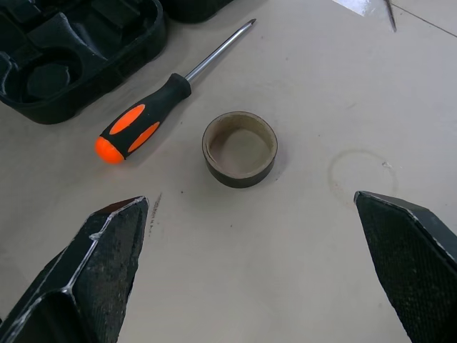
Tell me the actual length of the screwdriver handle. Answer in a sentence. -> That's around 3.4 inches.
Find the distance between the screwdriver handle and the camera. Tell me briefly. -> Close to 7.8 inches.
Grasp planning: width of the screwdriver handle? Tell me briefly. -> About 0.9 inches, judging by the image.
